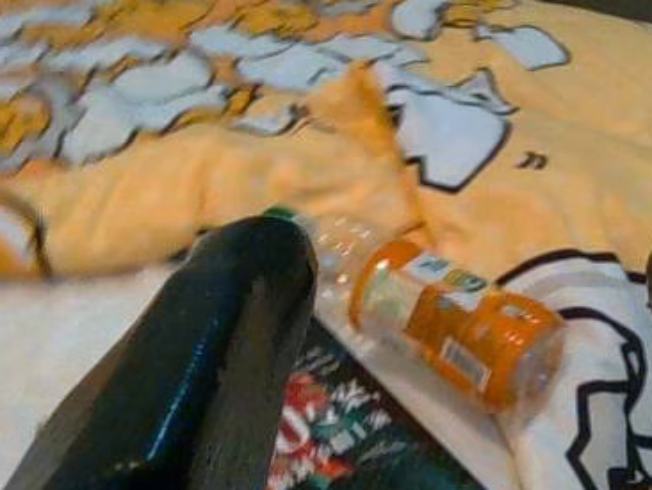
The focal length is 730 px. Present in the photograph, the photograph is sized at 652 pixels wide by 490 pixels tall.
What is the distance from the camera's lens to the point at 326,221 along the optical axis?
0.436 meters

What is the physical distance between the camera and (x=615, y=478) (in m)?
0.315

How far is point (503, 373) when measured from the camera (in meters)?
0.313

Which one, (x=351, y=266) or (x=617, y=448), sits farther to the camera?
(x=351, y=266)

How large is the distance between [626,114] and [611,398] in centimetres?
34.0

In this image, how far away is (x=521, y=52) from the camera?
0.716 m

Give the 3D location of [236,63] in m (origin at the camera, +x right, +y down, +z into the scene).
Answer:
(-0.090, -0.185, 0.745)

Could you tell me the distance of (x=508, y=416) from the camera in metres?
0.336

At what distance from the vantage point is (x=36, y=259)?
1.505 feet

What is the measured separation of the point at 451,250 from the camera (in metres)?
0.404

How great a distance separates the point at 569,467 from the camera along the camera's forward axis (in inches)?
12.51

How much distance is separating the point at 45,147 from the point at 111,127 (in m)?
0.052

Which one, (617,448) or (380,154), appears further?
(380,154)

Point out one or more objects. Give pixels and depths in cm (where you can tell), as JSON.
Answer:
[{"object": "orange-labelled plastic bottle", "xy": [430, 316], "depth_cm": 33.7}, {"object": "yellow cartoon quilt", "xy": [617, 139]}]

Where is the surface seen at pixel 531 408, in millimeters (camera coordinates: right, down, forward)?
(95, 76, 334)

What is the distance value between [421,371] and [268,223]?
27.1 cm

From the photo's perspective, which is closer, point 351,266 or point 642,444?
point 642,444

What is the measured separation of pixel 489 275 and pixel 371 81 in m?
0.216
